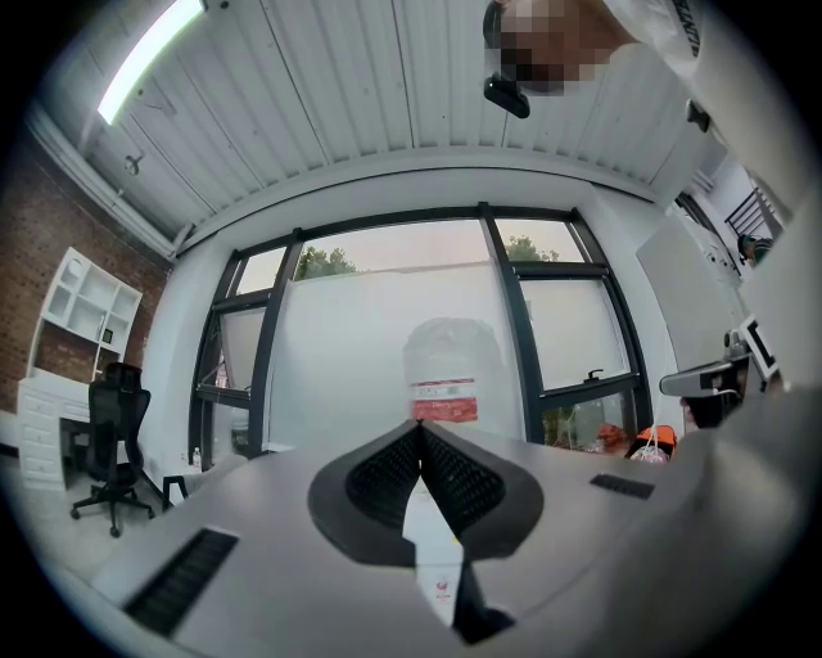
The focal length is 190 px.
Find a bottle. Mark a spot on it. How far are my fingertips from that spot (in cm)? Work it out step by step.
Where the fingertips would meet: pixel (429, 415), depth ≈ 11.0 cm
Bottle: pixel (450, 373), depth ≈ 43.7 cm
Forward = object depth - fingertip depth = 43.7 - 11.0 = 32.7 cm
Right of the fingertips ≈ 7.0 cm
Down from the fingertips ≈ 5.5 cm
Straight-line distance = √(forward² + right² + down²) = √(32.7² + 7.0² + 5.5²) = 33.9 cm
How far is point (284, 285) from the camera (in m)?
1.36
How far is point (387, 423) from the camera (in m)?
1.00
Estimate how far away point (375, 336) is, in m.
1.18
